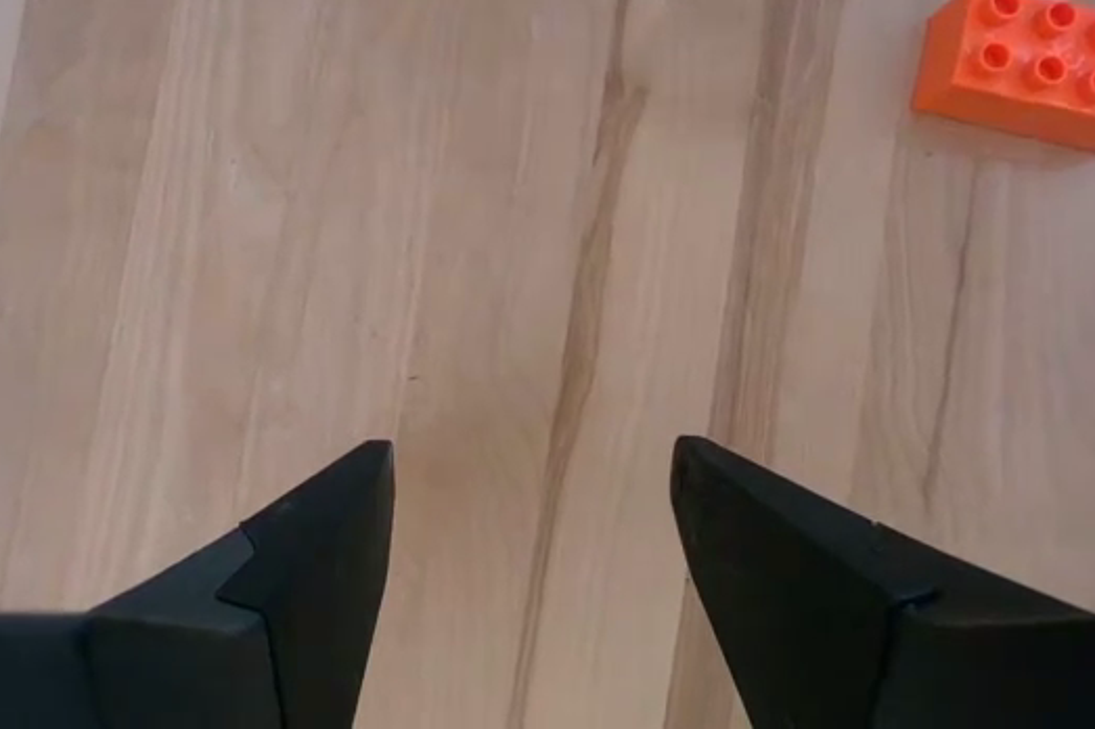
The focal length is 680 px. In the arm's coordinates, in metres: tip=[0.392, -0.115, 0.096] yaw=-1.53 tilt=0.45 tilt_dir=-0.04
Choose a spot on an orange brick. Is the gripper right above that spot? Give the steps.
Orange brick: at (1031, 51)
Where the gripper would land: (492, 453)
Offset right in the picture ≈ 0.154 m
Offset up in the picture ≈ 0.115 m
Picture right, in the arm's axes = (cos(yaw), sin(yaw)) = (cos(-1.53), sin(-1.53)) = (0.041, -0.999)
Picture up, in the arm's axes = (-sin(yaw), cos(yaw)) = (0.999, 0.041)
Move = offset right * picture right + offset up * picture up = 0.154 * (0.041, -0.999) + 0.115 * (0.999, 0.041) = (0.121, -0.149) m
Goal = tip + move = (0.392, -0.115) + (0.121, -0.149) = (0.513, -0.264) m
Distance to move = sqrt(0.121^2 + (-0.149)^2) = 0.192 m
Lined up (within 0.02 m)? 0.192 >= 0.02, so no
